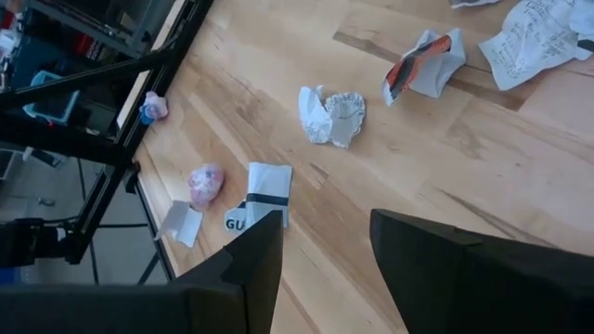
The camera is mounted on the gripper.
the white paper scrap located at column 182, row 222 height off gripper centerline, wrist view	down: 15.7 cm
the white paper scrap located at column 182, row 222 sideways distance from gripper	left: 17.1 cm
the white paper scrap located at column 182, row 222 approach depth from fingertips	26.6 cm
